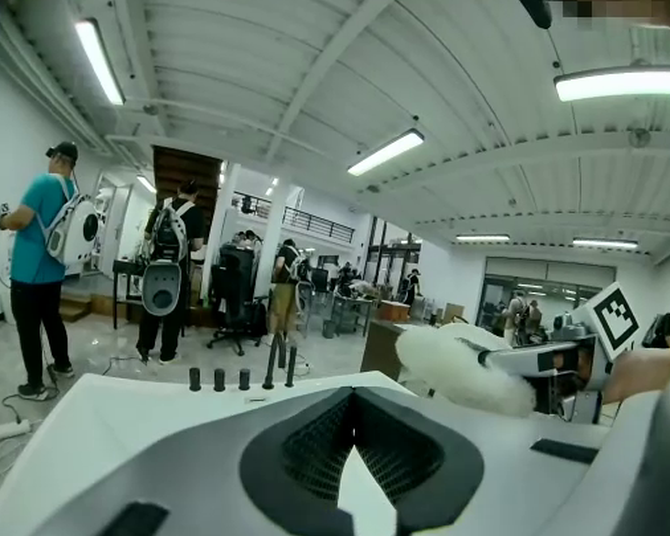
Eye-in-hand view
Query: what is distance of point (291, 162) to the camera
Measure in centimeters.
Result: 320.0 centimeters
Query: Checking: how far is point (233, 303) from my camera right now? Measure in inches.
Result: 83.7 inches
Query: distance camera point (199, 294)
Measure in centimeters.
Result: 280.6 centimeters
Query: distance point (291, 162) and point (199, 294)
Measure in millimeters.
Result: 2593 millimeters
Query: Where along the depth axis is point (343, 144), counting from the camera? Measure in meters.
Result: 2.546 meters
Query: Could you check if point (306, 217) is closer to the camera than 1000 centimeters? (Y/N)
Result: Y
